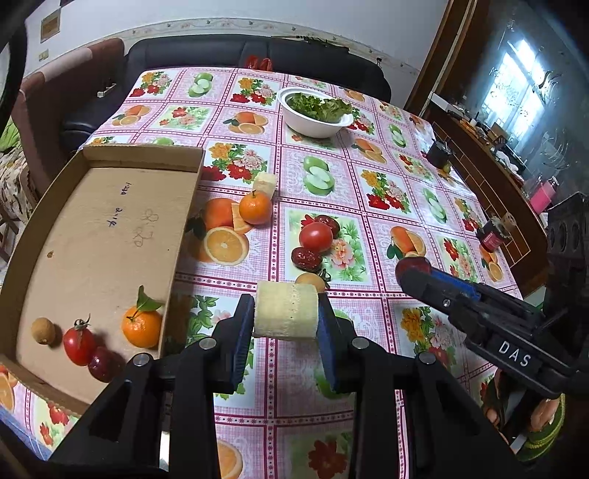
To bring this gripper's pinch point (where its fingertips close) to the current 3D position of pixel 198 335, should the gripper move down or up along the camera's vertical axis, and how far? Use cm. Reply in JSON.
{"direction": "down", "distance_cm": 4.5}

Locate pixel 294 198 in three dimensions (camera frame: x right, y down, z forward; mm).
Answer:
(15, -56, 291)

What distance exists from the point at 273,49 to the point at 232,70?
989 millimetres

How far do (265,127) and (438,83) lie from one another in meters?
1.614

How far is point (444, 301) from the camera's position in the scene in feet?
0.352

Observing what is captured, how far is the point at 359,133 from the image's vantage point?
0.454m

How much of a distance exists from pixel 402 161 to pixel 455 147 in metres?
0.867

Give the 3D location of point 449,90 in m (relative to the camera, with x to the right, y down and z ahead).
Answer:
(1.083, -0.980, 0.920)

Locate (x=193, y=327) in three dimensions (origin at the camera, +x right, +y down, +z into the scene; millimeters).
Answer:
(-76, 74, 174)

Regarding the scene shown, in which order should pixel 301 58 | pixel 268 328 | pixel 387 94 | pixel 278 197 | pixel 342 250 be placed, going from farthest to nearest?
pixel 387 94, pixel 301 58, pixel 278 197, pixel 342 250, pixel 268 328

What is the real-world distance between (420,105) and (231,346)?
1.890m

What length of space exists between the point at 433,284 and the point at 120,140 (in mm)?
458

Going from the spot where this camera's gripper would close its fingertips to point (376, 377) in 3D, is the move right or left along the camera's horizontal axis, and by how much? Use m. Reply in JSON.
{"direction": "right", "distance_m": 0.030}

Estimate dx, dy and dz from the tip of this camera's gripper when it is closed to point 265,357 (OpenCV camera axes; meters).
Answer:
(-0.014, 0.063, 0.043)

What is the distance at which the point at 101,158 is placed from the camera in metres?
0.235

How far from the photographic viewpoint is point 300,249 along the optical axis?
226mm

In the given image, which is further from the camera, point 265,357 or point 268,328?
point 265,357

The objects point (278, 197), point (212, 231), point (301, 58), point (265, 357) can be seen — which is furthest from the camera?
point (301, 58)

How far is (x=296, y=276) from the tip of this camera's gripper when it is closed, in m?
0.097

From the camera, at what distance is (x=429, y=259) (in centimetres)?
28.1

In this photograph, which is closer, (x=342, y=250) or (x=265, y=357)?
(x=265, y=357)

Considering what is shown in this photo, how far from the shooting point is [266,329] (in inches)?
4.15

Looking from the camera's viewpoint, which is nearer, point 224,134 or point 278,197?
point 278,197

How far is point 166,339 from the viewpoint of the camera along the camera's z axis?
16.2cm

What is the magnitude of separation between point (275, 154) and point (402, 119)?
47.6cm

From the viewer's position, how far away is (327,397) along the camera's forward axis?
160 millimetres

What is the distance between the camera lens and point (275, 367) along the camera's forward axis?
17.0cm
